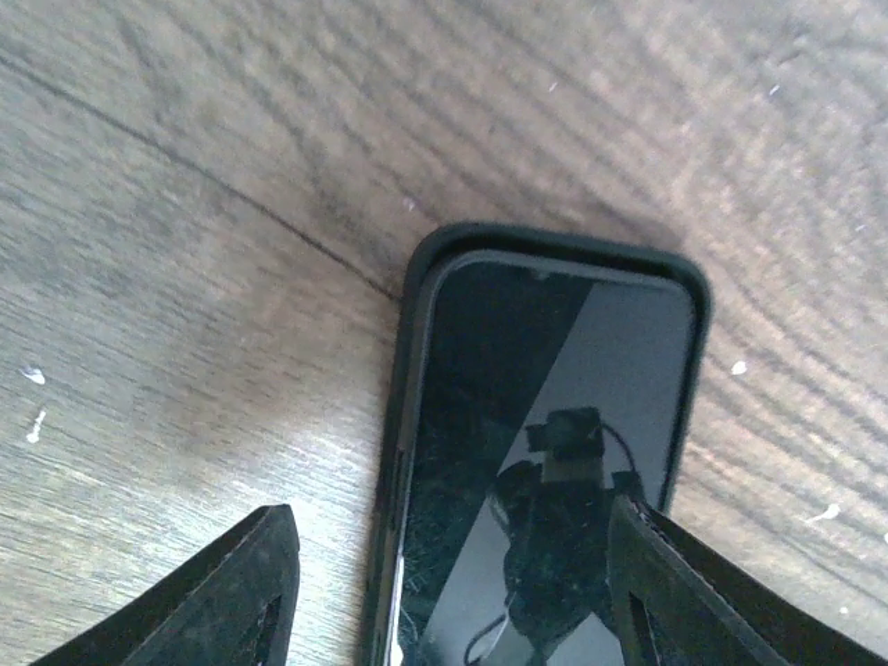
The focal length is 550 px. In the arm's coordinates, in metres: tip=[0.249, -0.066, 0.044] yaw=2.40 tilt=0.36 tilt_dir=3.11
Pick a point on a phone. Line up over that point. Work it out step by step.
Phone: at (547, 354)
Going straight down, the gripper lands at: (417, 467)
Gap right in the picture ≈ 0.031 m
Gap up in the picture ≈ 0.024 m
Picture right, in the arm's axes = (cos(yaw), sin(yaw)) = (cos(2.40), sin(2.40)) = (-0.737, 0.675)
Picture up, in the arm's axes = (-sin(yaw), cos(yaw)) = (-0.675, -0.737)
Move = gap right × picture right + gap up × picture up = 0.031 × (-0.737, 0.675) + 0.024 × (-0.675, -0.737) = (-0.039, 0.003) m
Target = tip + move = (0.249, -0.066) + (-0.039, 0.003) = (0.210, -0.063) m
Distance to move = √((-0.039)² + 0.003²) = 0.039 m
Lined up before the move (within 0.02 m)? 0.039 ≥ 0.02, so no
